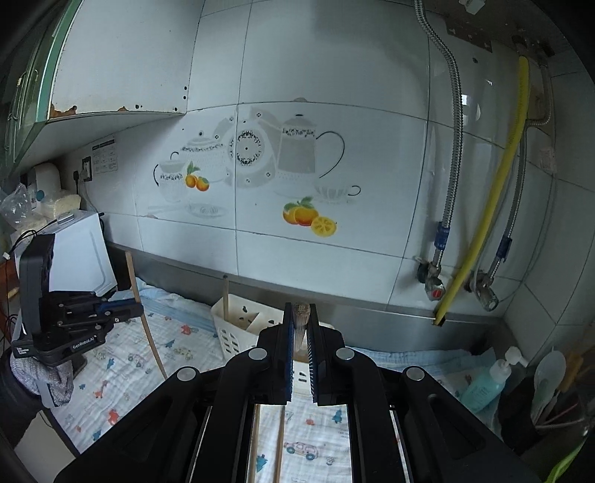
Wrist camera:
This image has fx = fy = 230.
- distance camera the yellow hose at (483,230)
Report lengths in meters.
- 0.287 meters.
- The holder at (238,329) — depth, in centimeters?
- The holder at (238,329) sits about 32.6 centimeters away.
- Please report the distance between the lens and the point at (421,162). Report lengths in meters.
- Close to 0.316 meters.
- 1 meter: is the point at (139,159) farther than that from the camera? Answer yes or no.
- no
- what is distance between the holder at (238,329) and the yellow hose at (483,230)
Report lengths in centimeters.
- It's about 43.0 centimeters.
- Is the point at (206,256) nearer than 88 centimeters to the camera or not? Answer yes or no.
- yes
